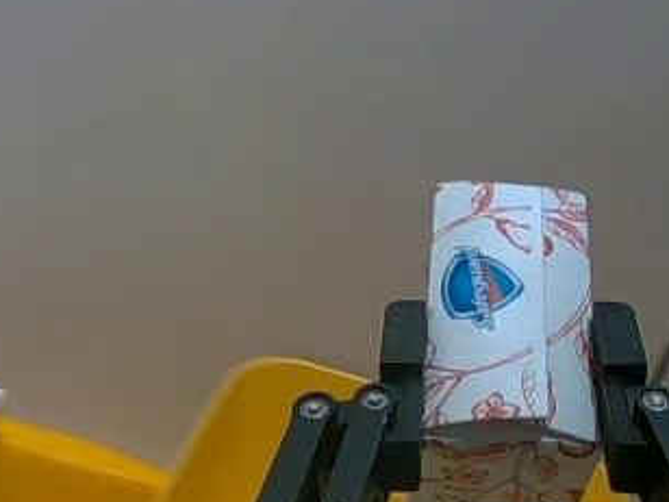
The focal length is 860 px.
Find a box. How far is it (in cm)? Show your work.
Position in the image: (509, 392)
Endpoints: (428, 347), (586, 360)
Span in the image = sqrt((586 - 428)**2 + (360 - 347)**2) = 159 px
Actual span ~ 3.0 cm
Depth = focal length * actual span / span in the image = 860 * 3.0 / 159 = 16.2 cm
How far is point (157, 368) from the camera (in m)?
0.433
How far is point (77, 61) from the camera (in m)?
0.377
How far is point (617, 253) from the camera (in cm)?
39.1
